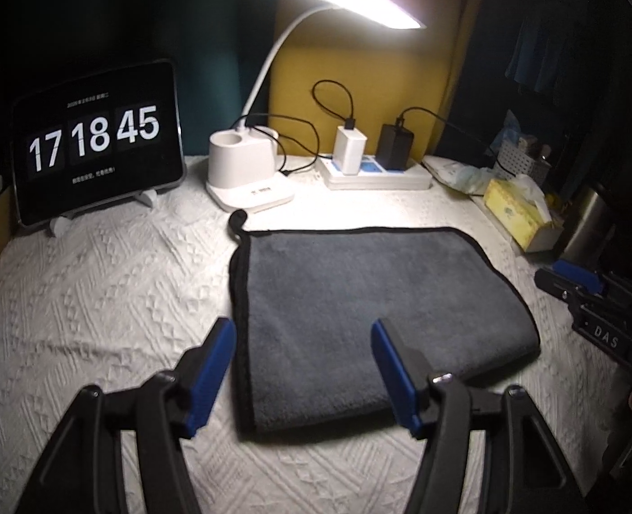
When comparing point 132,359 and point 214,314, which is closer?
point 132,359

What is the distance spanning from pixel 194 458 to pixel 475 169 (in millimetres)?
531

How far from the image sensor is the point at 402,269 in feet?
0.923

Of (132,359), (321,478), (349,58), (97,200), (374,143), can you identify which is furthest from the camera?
(374,143)

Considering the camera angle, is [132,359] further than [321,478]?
Yes

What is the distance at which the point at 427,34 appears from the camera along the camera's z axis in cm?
28.1

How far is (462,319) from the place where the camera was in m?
0.236

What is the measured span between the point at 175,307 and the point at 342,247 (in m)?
0.177

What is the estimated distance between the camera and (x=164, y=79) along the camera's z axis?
0.273 meters

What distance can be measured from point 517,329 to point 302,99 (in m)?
0.411

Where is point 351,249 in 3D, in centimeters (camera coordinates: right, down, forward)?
(3.8, -0.8, 29.3)

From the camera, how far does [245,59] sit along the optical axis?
31.0cm

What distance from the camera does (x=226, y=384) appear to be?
17.6 cm

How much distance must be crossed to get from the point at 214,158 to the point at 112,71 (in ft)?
0.679

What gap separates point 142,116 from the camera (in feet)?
0.898

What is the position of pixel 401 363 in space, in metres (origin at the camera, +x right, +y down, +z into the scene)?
(0.027, 0.034, 0.081)

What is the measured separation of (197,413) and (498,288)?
325 millimetres

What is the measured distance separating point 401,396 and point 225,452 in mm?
137

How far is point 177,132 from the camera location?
307mm

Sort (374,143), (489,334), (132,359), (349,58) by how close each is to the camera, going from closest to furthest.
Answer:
1. (132,359)
2. (489,334)
3. (349,58)
4. (374,143)

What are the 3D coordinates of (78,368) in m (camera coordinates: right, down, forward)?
(-0.187, 0.090, 0.145)

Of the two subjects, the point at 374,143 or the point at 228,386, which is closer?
the point at 228,386

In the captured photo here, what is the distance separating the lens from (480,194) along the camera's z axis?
1.412 feet
